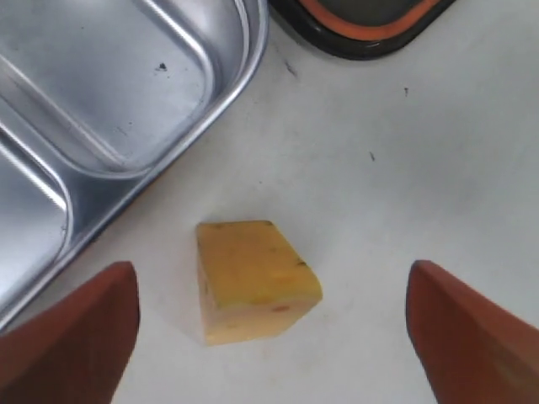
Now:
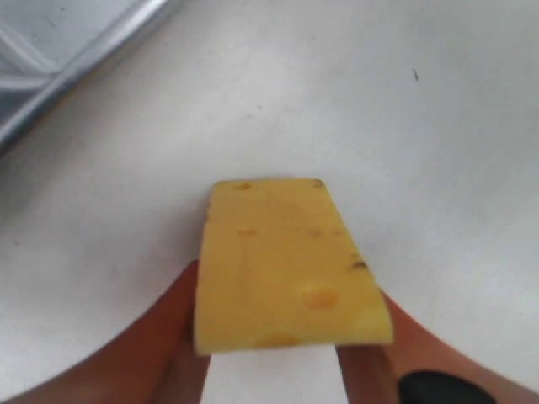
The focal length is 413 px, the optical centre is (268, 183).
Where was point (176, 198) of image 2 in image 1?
hidden
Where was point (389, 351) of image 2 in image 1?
on the gripper
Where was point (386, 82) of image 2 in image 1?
[351, 162]
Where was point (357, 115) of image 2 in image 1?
[330, 186]
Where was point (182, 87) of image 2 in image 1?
[207, 170]
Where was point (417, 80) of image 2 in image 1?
[373, 160]
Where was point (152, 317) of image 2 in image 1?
on the gripper
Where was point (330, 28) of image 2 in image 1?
[308, 127]
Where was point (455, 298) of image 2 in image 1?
hidden
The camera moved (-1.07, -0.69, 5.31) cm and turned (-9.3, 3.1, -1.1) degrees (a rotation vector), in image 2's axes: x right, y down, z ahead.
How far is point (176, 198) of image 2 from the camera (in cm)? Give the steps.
In image 1: hidden, so can't triangulate
Estimated depth: about 12.4 cm
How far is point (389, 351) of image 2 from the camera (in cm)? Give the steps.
In image 1: it moves with the camera, so can't triangulate
Estimated depth: about 7.3 cm
